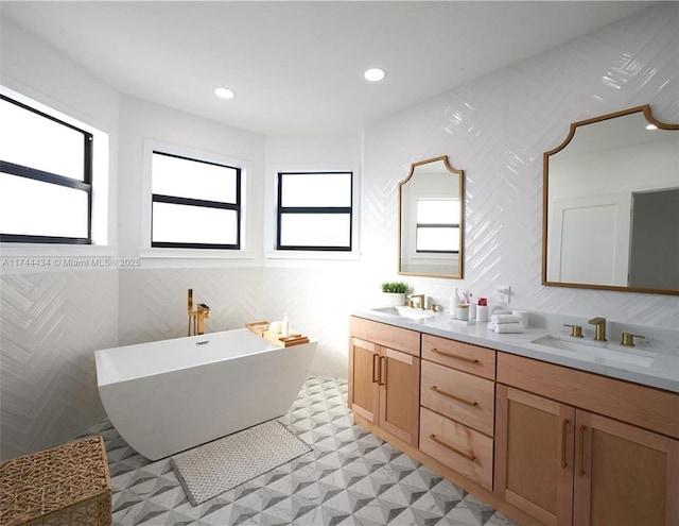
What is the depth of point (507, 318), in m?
2.04
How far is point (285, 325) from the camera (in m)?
3.00
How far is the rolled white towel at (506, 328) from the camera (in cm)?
198.6
